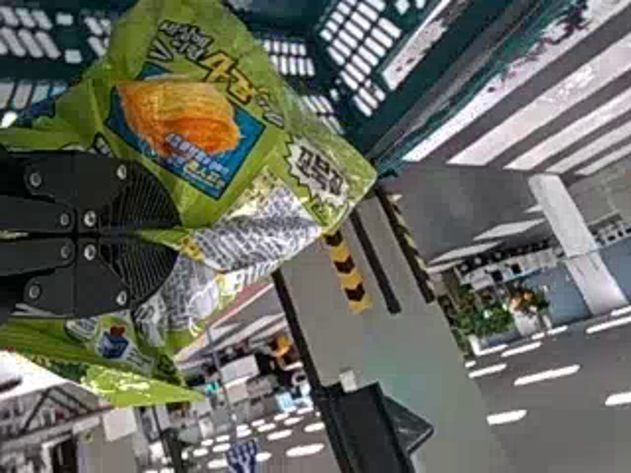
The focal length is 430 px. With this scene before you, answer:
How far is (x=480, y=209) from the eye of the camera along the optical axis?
4.982 m

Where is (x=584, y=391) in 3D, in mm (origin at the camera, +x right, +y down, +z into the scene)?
(3797, 2190, 6063)

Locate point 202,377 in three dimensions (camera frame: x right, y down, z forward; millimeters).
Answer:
(-2664, 3315, 9986)

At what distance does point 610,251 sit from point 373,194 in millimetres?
12099

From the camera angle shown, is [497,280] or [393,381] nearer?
[393,381]

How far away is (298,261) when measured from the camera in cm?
298.3

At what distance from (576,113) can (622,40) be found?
85.9cm

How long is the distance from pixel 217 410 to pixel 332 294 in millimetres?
8981

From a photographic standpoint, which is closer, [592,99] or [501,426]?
[592,99]

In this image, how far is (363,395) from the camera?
1.810m

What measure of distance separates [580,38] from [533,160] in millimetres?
1874

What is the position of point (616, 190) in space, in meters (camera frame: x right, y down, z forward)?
(4.509, -0.697, 6.440)

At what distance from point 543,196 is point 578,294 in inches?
396.78

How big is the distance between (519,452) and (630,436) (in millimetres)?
1106

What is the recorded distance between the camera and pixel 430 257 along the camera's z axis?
7033mm

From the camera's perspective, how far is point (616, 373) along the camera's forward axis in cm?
638.7

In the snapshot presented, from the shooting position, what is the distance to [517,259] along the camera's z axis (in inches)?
393.39

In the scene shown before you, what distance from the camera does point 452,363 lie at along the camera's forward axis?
2913mm

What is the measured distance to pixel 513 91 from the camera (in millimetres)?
2417

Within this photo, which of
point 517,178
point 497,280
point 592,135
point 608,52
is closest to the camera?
point 608,52

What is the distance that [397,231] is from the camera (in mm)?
2891

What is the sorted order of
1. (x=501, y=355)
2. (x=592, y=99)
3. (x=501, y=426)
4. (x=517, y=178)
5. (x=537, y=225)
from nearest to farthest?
1. (x=592, y=99)
2. (x=517, y=178)
3. (x=501, y=426)
4. (x=537, y=225)
5. (x=501, y=355)

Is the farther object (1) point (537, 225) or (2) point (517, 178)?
(1) point (537, 225)
